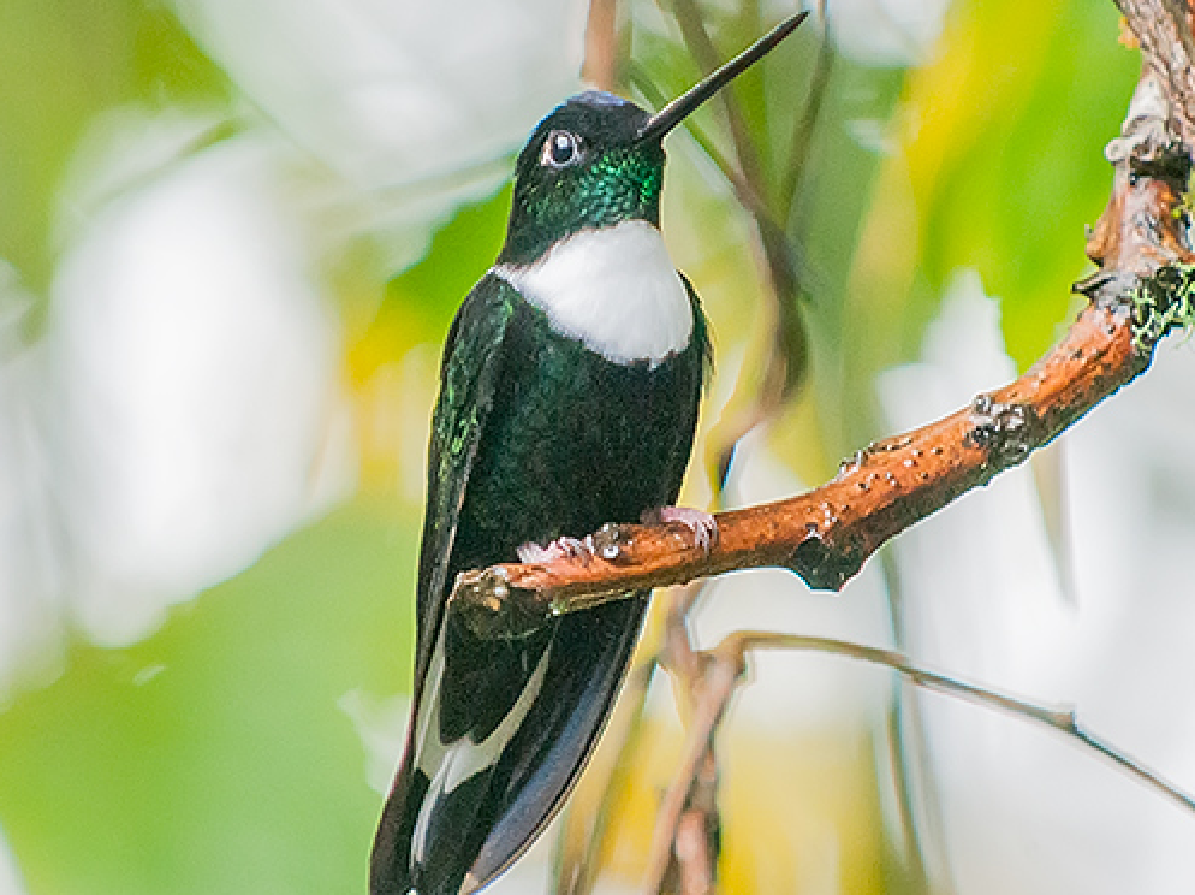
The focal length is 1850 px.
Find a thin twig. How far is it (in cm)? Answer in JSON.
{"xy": [907, 670], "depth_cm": 27.7}
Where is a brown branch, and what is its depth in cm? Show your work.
Pixel: (905, 458)
Opposite edges: (479, 631), (1193, 256)
Span in the image = sqrt((1193 - 479)**2 + (631 - 256)**2) = 806 px
Real span ~ 11.0 cm
Distance = focal length * real span / span in the image = 1850 * 11.0 / 806 = 25.2 cm
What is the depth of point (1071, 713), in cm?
27.5
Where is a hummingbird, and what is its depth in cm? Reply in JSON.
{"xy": [537, 482], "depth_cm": 25.0}
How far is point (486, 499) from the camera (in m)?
0.252
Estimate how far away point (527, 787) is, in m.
0.265
